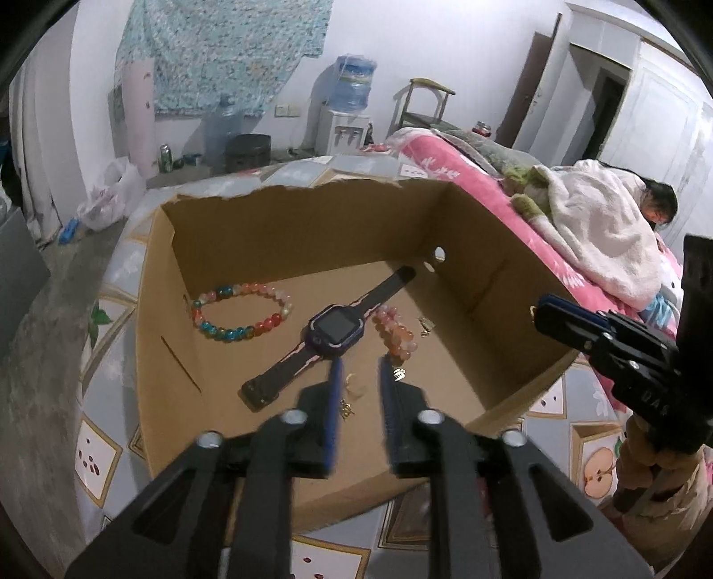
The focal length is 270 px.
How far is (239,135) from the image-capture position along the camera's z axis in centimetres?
131.4

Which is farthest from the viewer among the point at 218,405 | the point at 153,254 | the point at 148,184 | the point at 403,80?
the point at 403,80

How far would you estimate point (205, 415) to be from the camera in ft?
0.547

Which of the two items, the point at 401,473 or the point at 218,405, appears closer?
the point at 401,473

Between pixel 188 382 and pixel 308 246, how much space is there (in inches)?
6.60

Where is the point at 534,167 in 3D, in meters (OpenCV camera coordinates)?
(0.408, -0.306, 0.481)

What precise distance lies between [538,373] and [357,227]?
235 mm

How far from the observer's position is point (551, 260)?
1.262ft

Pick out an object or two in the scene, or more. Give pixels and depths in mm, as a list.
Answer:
- watch [332, 328]: 238 mm

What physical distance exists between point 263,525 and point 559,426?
322mm

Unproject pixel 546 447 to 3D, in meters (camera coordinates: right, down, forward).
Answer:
(0.200, 0.155, 0.207)

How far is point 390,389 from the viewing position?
3.66 inches

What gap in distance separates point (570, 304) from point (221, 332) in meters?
0.268

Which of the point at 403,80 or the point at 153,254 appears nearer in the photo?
the point at 153,254

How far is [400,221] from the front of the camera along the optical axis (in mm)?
292

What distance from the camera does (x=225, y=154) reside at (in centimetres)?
122.2

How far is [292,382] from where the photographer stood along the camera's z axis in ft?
0.693

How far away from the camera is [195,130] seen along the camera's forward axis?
1.257 metres
